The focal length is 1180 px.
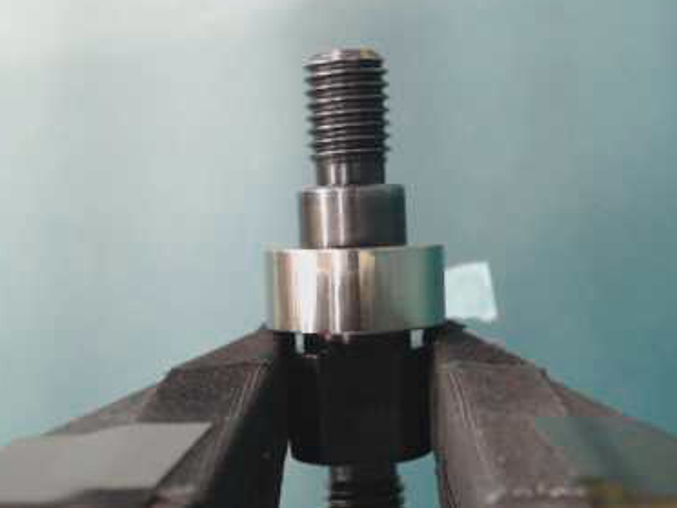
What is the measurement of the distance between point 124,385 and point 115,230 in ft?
0.102

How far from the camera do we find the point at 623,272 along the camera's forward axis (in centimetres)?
21.8

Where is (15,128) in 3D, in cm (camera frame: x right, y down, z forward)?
(-6.5, -2.5, 24.2)

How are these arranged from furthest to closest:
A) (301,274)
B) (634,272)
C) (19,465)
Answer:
1. (634,272)
2. (301,274)
3. (19,465)

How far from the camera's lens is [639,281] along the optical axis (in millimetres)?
218

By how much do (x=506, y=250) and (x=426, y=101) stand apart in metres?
0.033

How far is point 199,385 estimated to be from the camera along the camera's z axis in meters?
0.118

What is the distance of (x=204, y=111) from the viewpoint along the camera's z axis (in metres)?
0.236

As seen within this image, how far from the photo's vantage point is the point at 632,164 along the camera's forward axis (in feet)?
0.731

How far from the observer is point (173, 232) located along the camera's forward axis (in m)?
0.232

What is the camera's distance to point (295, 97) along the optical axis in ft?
0.772

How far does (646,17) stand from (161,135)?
0.097m

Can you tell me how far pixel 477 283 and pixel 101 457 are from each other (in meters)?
0.138

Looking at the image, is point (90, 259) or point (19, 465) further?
point (90, 259)

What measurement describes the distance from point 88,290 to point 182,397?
12.3 cm

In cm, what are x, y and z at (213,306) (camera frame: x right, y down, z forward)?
(-2.4, 1.0, 22.7)

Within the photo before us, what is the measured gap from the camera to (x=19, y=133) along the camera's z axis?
9.51 inches

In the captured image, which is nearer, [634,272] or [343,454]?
[343,454]

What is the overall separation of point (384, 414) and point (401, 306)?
0.014 metres

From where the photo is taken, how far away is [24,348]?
0.229m

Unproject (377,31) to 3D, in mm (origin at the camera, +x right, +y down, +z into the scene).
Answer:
(8, -43, 233)

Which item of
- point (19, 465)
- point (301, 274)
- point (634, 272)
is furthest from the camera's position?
point (634, 272)

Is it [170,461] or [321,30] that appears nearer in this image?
[170,461]
